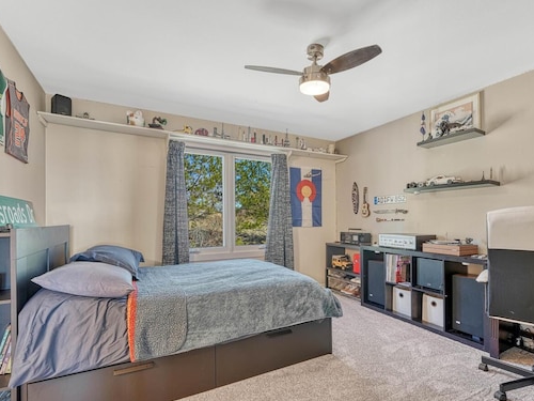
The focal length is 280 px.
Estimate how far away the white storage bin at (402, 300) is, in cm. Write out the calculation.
Edge pixels: (402, 288), (401, 315)
Physical span ≈ 32.3 cm
Apparent span = √((402 - 401)² + (315 - 288)²) = 27 px
Depth = focal length × physical span / apparent span = 280 × 32.3 / 27 = 335.0 cm
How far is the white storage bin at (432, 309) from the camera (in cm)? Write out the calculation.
Edge pixels: (433, 296), (433, 326)
Physical span ≈ 32.3 cm
Apparent span = 326 - 296 = 30 px
Depth = focal length × physical span / apparent span = 280 × 32.3 / 30 = 301.5 cm
